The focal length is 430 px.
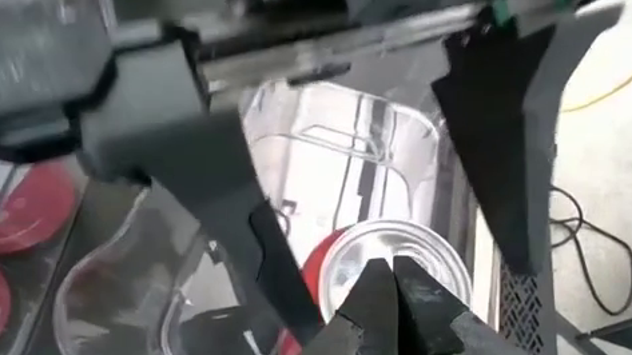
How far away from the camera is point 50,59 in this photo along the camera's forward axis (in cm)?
7.3

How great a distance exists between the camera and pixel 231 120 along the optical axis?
0.282ft

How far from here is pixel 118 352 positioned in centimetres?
23.5

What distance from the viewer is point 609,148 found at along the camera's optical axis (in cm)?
148.8

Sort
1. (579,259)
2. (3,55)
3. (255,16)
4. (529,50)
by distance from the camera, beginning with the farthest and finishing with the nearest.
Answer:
(579,259)
(529,50)
(255,16)
(3,55)

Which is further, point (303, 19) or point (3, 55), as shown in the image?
point (303, 19)

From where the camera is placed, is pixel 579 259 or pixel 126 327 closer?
pixel 126 327

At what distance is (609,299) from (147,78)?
57.77 inches

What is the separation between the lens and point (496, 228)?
14.3 cm

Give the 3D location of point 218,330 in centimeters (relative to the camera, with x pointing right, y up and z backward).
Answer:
(-5.6, -8.9, -24.8)

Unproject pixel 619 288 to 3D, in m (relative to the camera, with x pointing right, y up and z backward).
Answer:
(0.902, -0.330, -1.209)

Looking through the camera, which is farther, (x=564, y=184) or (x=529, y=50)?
(x=564, y=184)

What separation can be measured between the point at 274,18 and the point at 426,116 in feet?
0.857

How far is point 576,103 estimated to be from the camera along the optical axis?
1.575 m

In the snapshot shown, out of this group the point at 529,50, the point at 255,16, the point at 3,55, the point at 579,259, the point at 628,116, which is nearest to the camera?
the point at 3,55

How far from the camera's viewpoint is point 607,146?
4.896 ft

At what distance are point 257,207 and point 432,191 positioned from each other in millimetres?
218

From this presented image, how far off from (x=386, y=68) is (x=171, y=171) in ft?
0.981

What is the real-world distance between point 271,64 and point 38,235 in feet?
0.669

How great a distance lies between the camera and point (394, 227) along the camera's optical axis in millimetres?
152

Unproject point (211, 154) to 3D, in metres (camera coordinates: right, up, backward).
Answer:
(-0.021, 0.005, -0.088)

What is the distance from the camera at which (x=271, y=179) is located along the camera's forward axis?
0.288m

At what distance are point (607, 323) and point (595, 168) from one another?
0.543 m
